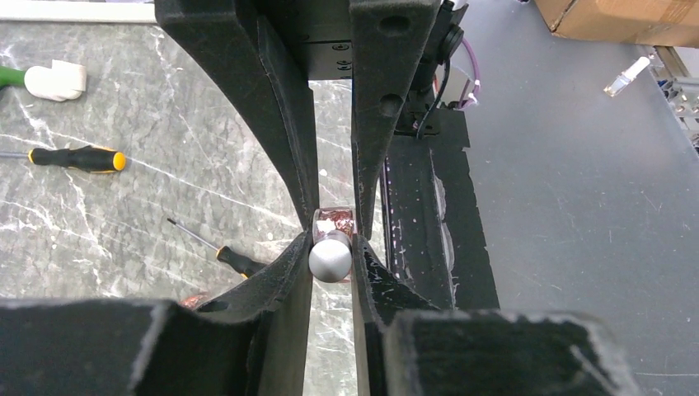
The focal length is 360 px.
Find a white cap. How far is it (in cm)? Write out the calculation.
Location: (57, 84)
Edges: (51, 99), (59, 61)
Apparent size = sqrt((59 - 51)^2 + (99 - 61)^2) = 39 px
Actual size: about 4.9 cm
Distance = focal length * actual size / apparent size = 360 * 4.9 / 39 = 45.2 cm
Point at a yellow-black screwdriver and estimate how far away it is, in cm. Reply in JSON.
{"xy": [96, 160], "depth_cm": 39.8}
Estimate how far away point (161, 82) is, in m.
0.493
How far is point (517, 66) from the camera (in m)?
0.591
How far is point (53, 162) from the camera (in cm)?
40.4
